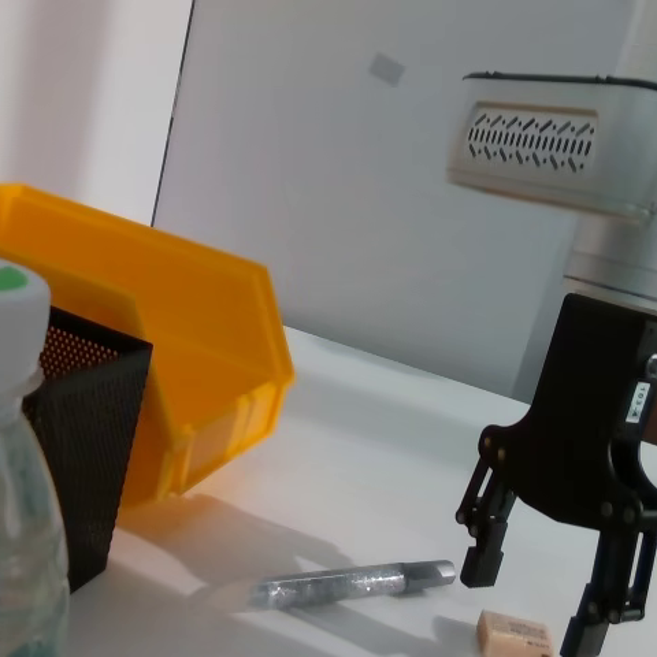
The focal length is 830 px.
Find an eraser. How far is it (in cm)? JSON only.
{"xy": [513, 634], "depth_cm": 38.6}
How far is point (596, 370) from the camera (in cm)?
32.2
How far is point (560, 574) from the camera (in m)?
0.476
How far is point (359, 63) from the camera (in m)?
0.771
